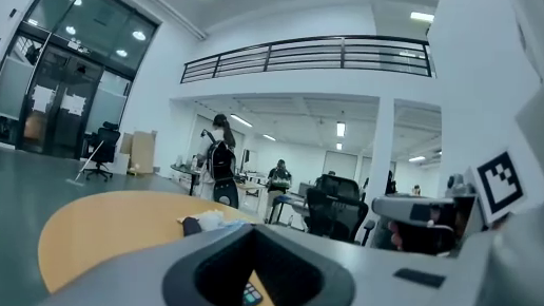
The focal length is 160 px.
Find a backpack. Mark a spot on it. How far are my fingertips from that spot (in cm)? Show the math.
Where the fingertips would meet: at (267, 219), depth ≈ 11.0 cm
Backpack: at (219, 156), depth ≈ 168.9 cm
Forward = object depth - fingertip depth = 168.9 - 11.0 = 157.9 cm
Right of the fingertips ≈ -40.1 cm
Down from the fingertips ≈ 6.2 cm
Distance = √(forward² + right² + down²) = √(157.9² + (-40.1)² + 6.2²) = 163.0 cm
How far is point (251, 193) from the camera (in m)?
4.296
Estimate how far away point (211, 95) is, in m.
3.491
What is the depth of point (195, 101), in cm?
476.5
